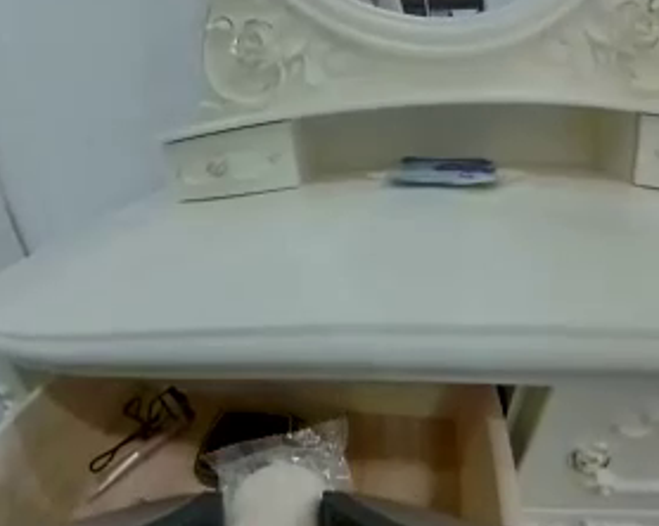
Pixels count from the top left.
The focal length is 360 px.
Query: Is the distance from the camera to point (309, 316) greater than the distance to point (510, 344)? True or false?
Result: true
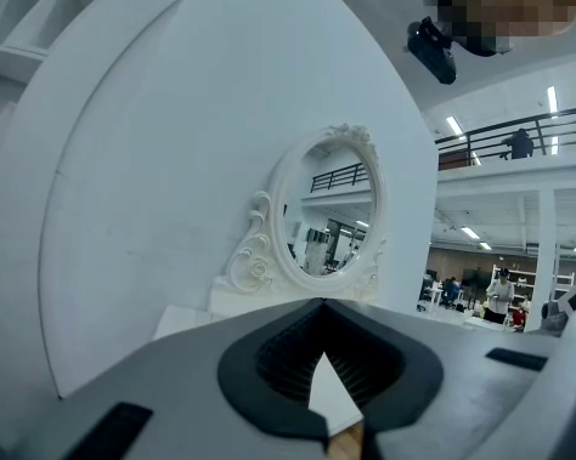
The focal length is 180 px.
Query: Is the distance from the camera to point (436, 85) greater than the distance to point (242, 253)? True or false?
Result: true
